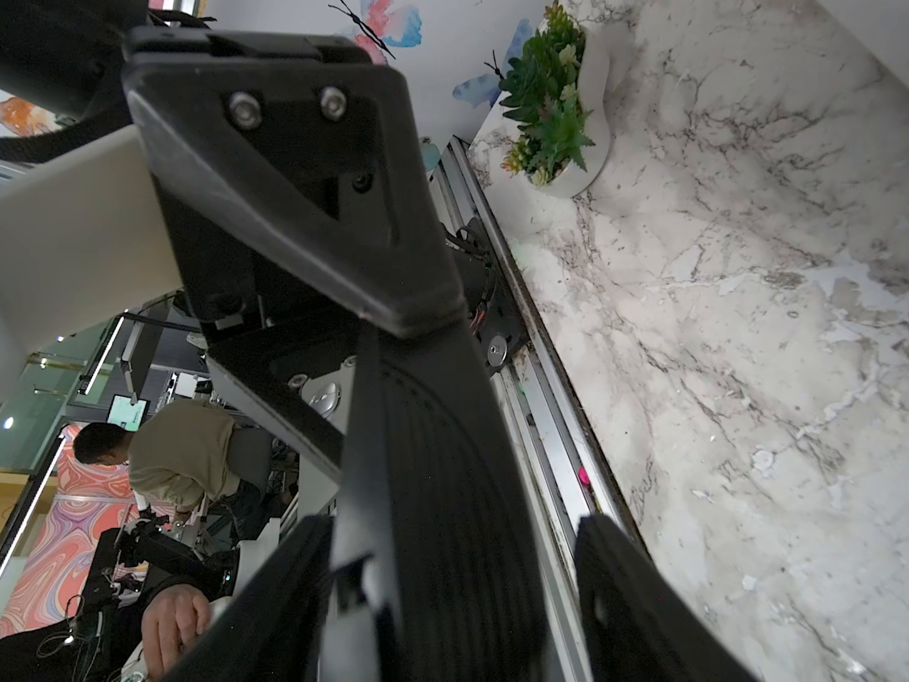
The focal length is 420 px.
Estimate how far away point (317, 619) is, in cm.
8.7
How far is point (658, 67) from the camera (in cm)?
35.0
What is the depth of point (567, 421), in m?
0.338
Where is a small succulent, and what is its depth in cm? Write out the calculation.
Pixel: (541, 98)
Opposite edges: (542, 26), (549, 182)
Size in pixels = sqrt((549 - 542)^2 + (182 - 26)^2) = 156 px
True size: about 14.6 cm
Depth = focal length * true size / size in pixels = 420 * 14.6 / 156 = 39.3 cm
